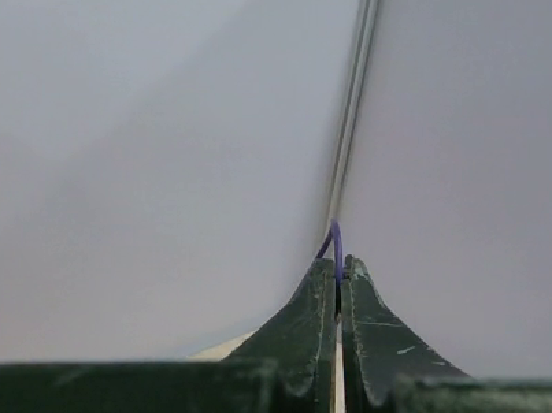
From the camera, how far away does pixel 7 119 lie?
69.1 cm

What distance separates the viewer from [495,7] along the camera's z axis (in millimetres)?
858

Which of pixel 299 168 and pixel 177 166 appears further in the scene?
pixel 299 168

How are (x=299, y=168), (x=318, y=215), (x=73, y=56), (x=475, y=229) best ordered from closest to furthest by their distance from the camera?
(x=73, y=56) < (x=475, y=229) < (x=299, y=168) < (x=318, y=215)

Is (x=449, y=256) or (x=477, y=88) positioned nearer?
(x=477, y=88)

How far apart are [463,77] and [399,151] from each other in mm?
193

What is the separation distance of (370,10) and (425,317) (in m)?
0.619

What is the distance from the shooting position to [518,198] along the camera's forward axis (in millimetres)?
869

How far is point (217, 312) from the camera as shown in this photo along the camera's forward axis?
1072 mm

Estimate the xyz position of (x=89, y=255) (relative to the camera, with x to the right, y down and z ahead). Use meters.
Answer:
(-0.276, 0.072, 0.836)

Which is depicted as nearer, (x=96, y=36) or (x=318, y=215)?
(x=96, y=36)

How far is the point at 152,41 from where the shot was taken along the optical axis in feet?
2.541

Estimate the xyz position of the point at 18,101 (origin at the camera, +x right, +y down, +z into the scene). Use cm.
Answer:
(-31.3, -12.9, 69.0)

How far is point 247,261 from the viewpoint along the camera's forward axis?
3.535 ft

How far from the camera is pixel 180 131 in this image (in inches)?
33.92

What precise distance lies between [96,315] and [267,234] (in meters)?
0.357

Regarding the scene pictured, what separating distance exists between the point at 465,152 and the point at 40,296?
0.724 m

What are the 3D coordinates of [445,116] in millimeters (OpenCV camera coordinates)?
(312, -165, 953)

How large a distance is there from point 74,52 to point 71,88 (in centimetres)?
4.6

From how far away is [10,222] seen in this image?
738 millimetres

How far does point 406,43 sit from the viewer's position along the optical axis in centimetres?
99.3

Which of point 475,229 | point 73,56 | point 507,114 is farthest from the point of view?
point 475,229

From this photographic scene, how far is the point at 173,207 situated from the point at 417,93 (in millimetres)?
493
